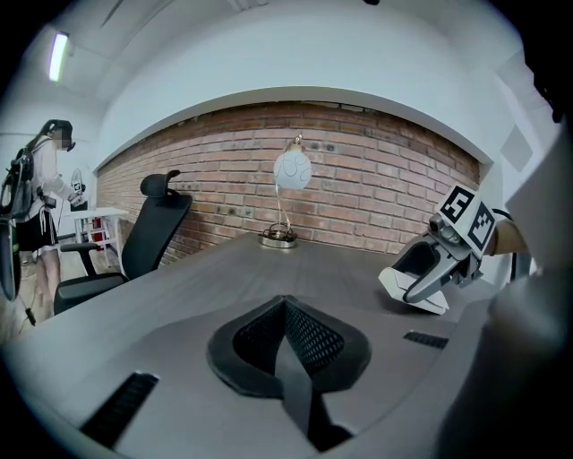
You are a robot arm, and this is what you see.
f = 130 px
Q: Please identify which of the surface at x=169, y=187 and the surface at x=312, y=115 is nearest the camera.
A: the surface at x=312, y=115
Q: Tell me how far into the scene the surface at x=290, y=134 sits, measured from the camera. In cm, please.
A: 56.4 cm
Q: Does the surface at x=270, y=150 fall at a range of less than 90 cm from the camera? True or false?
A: true
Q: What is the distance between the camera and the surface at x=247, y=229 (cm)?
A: 67.8 cm
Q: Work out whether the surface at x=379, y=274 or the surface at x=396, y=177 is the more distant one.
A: the surface at x=396, y=177
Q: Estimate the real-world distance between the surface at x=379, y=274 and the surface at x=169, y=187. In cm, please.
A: 122.3 cm
